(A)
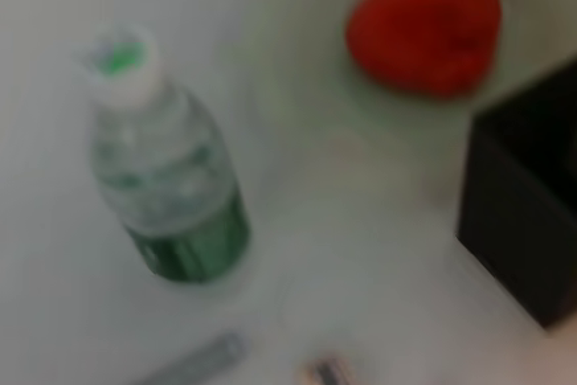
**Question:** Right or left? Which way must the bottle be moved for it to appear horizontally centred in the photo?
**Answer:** Right.

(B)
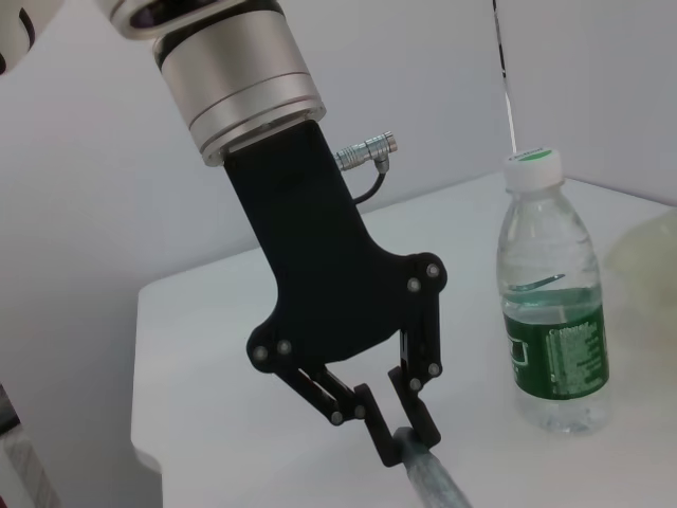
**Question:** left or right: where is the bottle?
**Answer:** Right.

